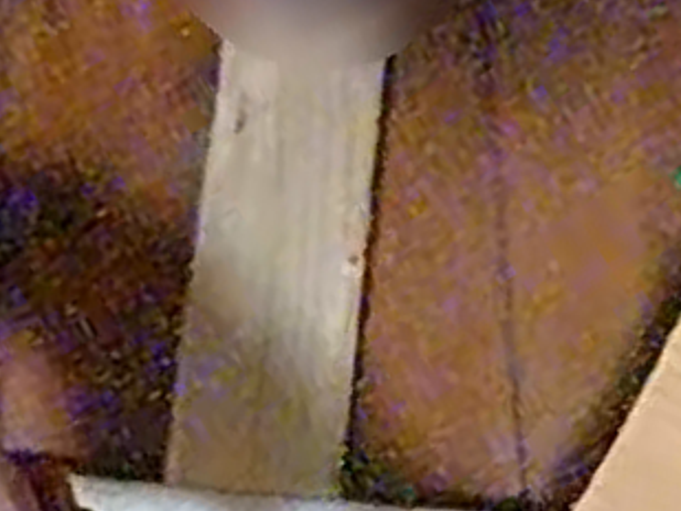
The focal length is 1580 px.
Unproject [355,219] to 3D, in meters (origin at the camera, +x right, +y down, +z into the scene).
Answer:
(0.006, -0.013, 0.553)

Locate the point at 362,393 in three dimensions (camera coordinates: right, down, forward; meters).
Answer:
(0.008, 0.047, 0.537)

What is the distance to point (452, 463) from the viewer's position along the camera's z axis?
1.755 ft

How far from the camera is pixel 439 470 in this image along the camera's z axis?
0.533 meters

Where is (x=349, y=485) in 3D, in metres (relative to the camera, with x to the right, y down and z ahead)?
(0.003, 0.077, 0.526)

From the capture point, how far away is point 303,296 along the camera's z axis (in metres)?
0.544

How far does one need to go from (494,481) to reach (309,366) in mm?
75

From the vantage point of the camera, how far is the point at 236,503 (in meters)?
0.531

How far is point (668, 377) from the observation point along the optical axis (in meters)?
0.452

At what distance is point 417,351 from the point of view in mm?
547

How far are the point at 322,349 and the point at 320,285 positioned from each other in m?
0.022

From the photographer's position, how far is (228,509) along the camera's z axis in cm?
53.1

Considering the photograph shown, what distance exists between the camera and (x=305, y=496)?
526 millimetres

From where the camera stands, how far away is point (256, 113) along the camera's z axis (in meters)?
0.556

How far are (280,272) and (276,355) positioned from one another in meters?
0.029
